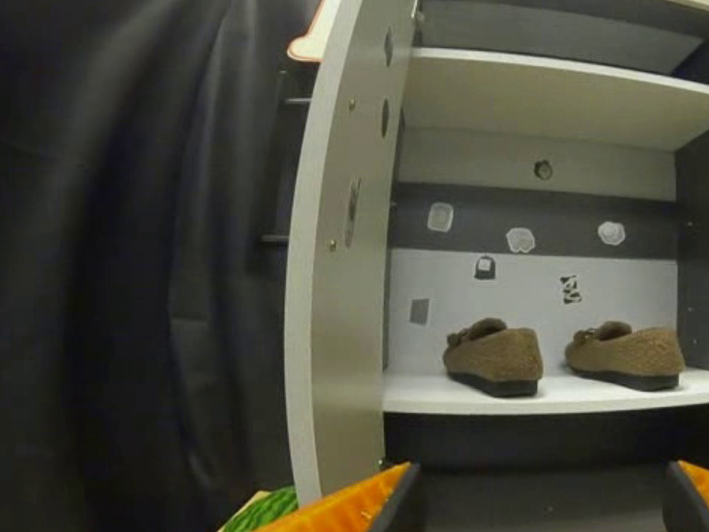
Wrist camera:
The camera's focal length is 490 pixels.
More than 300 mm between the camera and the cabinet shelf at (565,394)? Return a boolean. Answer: true
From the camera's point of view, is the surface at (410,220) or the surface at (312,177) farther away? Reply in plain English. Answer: Ranking the surface at (312,177) and the surface at (410,220) by depth, the farther comes out as the surface at (410,220).
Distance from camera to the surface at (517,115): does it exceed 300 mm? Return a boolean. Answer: true
